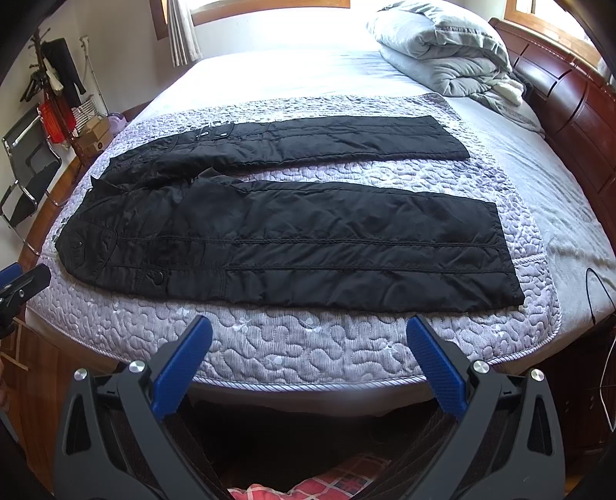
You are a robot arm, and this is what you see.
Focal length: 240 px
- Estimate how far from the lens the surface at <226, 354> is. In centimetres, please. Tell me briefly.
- From the lens, the surface at <226, 354> is about 25.2 cm away.
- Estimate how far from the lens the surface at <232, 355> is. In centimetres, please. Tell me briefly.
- From the lens, the surface at <232, 355> is about 25.2 cm away.
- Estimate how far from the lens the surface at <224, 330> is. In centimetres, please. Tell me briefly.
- From the lens, the surface at <224, 330> is about 26.7 cm away.
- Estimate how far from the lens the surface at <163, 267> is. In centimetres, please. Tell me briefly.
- From the lens, the surface at <163, 267> is about 30.0 cm away.
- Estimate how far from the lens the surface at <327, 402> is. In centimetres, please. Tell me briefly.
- From the lens, the surface at <327, 402> is about 24.3 cm away.
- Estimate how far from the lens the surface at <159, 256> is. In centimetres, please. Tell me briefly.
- From the lens, the surface at <159, 256> is about 30.6 cm away.
